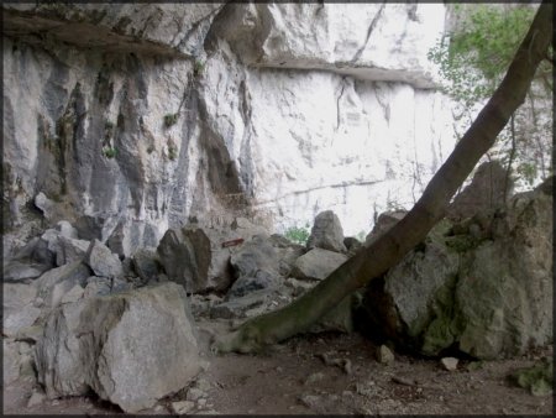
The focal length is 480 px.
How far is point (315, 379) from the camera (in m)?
3.342
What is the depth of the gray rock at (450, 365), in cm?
319.2
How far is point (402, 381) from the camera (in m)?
3.109
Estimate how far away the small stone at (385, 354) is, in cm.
341.6
